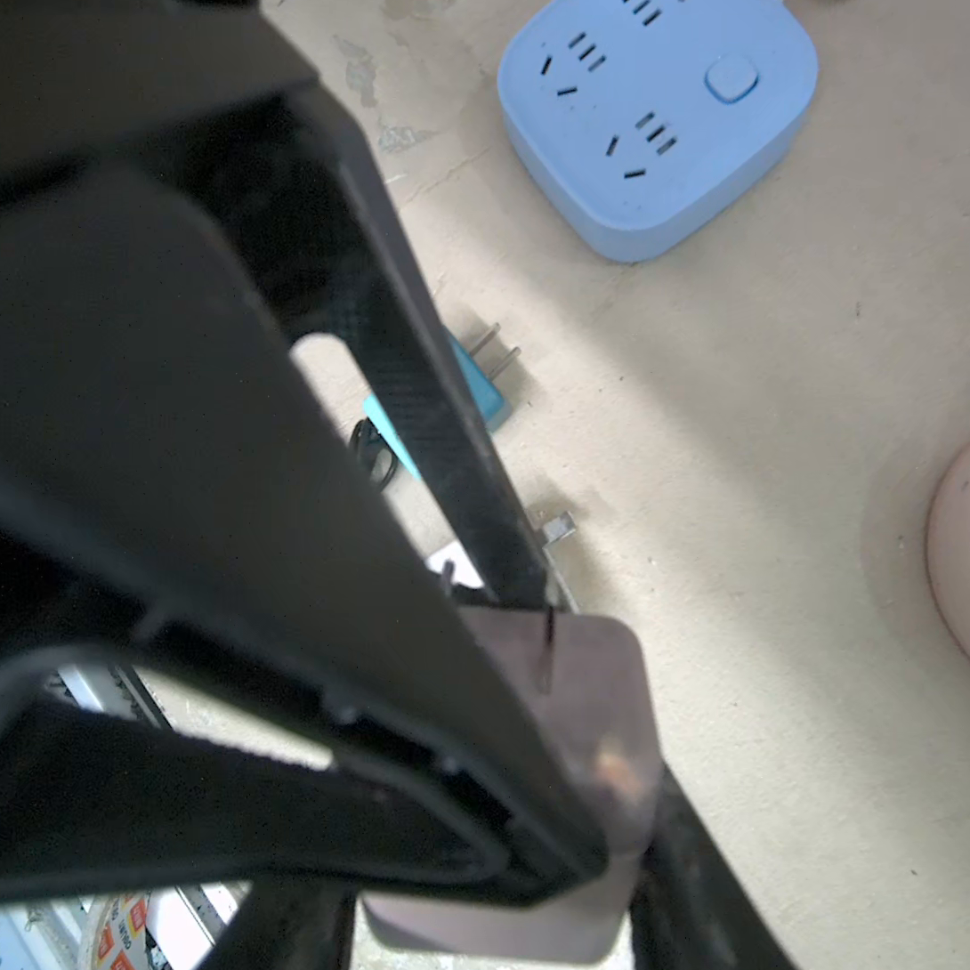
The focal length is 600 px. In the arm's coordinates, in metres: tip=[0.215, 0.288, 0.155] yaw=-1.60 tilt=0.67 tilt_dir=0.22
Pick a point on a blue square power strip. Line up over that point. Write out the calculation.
Blue square power strip: pixel (657, 86)
Where the gripper would land: (564, 670)
Gap right in the picture ~ 0.040 m
Gap up in the picture ~ 0.199 m
Picture right, in the arm's axes = (cos(yaw), sin(yaw)) = (cos(-1.60), sin(-1.60)) = (-0.029, -1.000)
Picture up, in the arm's axes = (-sin(yaw), cos(yaw)) = (1.000, -0.029)
Move = gap right * picture right + gap up * picture up = 0.040 * (-0.029, -1.000) + 0.199 * (1.000, -0.029) = (0.198, -0.046) m
Goal = tip + move = (0.215, 0.288) + (0.198, -0.046) = (0.413, 0.242) m
Length of the move = sqrt(0.198**2 + (-0.046)**2) = 0.203 m
Lined up before the move (within 0.02 m)? 0.203 >= 0.02, so no
